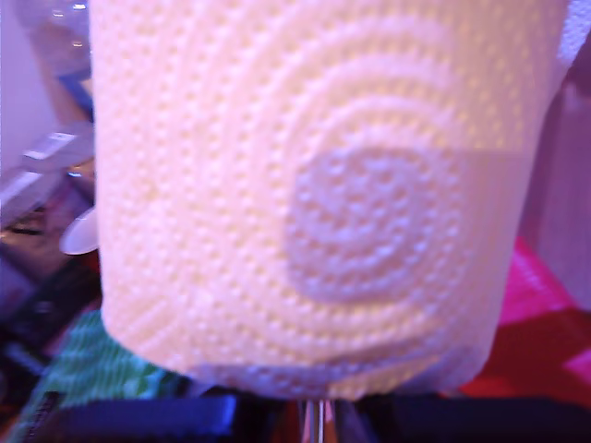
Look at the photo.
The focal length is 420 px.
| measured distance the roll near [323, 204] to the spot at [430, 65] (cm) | 2.5 |
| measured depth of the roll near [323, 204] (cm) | 6.5 |
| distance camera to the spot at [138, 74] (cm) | 6.1 |
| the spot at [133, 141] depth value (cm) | 6.5 |
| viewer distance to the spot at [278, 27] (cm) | 5.8 |
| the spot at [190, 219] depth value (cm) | 6.4 |
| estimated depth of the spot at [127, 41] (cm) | 6.0 |
